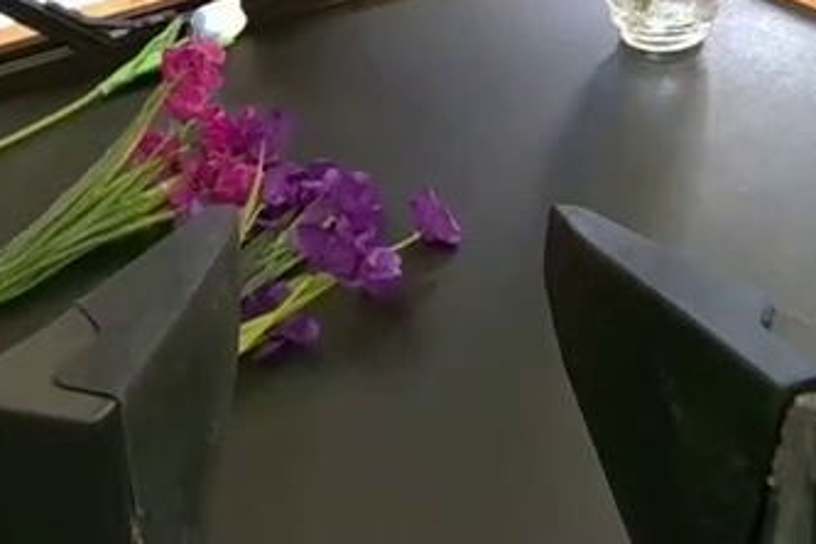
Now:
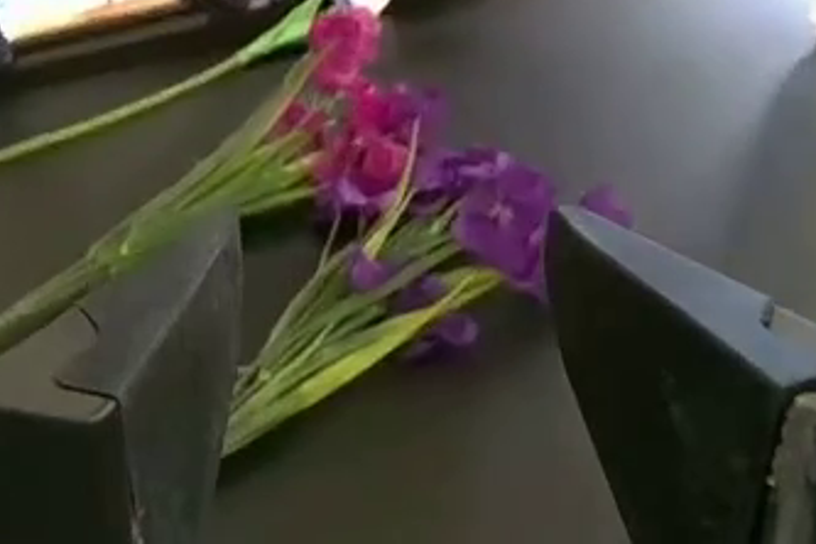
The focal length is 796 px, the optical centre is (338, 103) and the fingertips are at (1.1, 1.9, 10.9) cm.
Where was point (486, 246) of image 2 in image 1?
[320, 252]
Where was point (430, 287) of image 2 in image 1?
[275, 294]
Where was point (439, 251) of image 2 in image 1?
[283, 259]
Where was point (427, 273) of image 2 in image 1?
[275, 280]
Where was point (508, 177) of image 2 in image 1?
[338, 189]
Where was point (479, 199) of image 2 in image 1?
[316, 211]
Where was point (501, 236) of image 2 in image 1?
[335, 242]
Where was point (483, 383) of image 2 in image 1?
[333, 378]
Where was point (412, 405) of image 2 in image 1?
[263, 400]
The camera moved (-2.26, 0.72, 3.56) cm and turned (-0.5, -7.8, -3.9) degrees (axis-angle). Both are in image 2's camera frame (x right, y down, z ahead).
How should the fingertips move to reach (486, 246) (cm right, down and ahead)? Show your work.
Match in image 1: (320, 252)
Lens distortion: small
Corrected for the turn = (320, 252) rotated by (0.5, 7.8, 3.9) degrees = (419, 248)
Parallax in x = 419 - 486 = -67 px
Pixels from centre = 419 - 338 = 81 px
Depth = (focal length * move right - pixels from centre * move ahead) / parallax = (796 * (-2.26) - 81 * 3.56) / (-67) = (-1798.96 - 288.36) / (-67) = -2087.32 / (-67) = 31.2 cm
Right of the camera = (x - centre x) * depth / focal length = (486 - 338) * 31.2 / 796 = 5.8 cm
Down from the camera = (y - centre y) * depth / focal length = (246 - 103) * 31.2 / 796 = 5.6 cm
Offset = (right, down, depth) - fingertips = (5.8, 5.6, 31.2) - (1.1, 1.9, 10.9) = (4.7, 3.7, 20.3) cm
Would the fingertips close on that exact spot? no
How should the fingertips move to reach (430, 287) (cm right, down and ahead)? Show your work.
Match in image 1: (275, 294)
Lens distortion: small
Corrected for the turn = (275, 294) rotated by (0.5, 7.8, 3.9) degrees = (371, 285)
Parallax in x = 371 - 430 = -59 px
Pixels from centre = 371 - 338 = 33 px
Depth = (focal length * move right - pixels from centre * move ahead) / parallax = (796 * (-2.26) - 33 * 3.56) / (-59) = (-1798.96 - 117.48) / (-59) = -1916.44 / (-59) = 32.5 cm
Right of the camera = (x - centre x) * depth / focal length = (430 - 338) * 32.5 / 796 = 3.8 cm
Down from the camera = (y - centre y) * depth / focal length = (287 - 103) * 32.5 / 796 = 7.5 cm
Offset = (right, down, depth) - fingertips = (3.8, 7.5, 32.5) - (1.1, 1.9, 10.9) = (2.7, 5.6, 21.6) cm
Would the fingertips close on that exact spot? no
